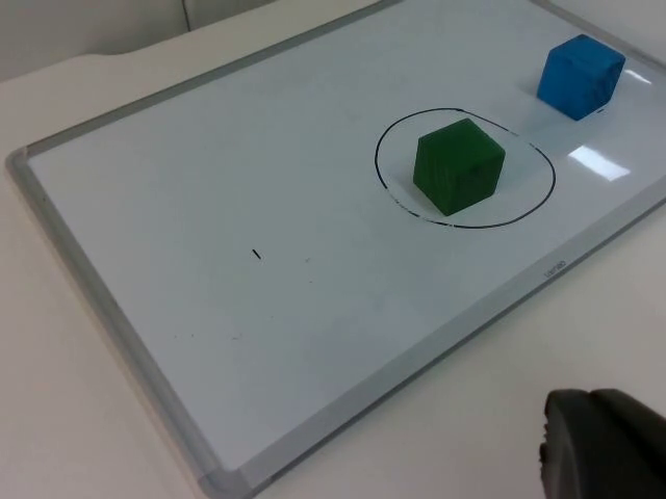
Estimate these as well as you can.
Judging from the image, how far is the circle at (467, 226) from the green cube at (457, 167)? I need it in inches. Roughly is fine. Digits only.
2
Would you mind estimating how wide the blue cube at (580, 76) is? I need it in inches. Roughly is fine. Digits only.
3
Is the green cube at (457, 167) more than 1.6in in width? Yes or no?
yes
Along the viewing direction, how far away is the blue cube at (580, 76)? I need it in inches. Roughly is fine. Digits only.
22
